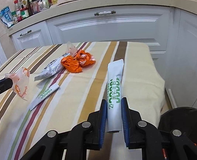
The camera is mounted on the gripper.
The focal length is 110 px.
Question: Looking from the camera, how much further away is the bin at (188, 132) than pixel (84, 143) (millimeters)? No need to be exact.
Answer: 239 millimeters

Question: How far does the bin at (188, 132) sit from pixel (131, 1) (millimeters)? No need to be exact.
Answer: 678 millimeters

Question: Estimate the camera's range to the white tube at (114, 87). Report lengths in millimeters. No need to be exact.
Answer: 134 millimeters

